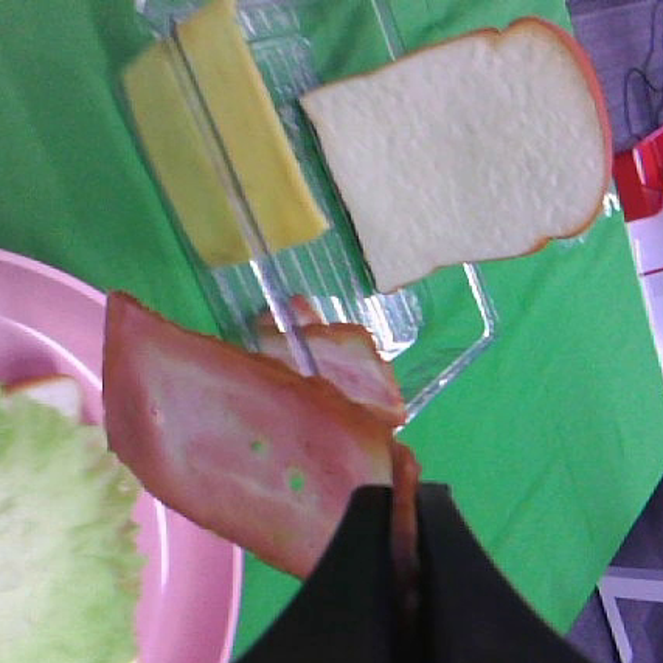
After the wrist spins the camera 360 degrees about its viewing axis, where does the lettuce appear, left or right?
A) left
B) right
A
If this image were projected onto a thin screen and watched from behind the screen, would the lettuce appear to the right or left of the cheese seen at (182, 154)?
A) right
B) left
A
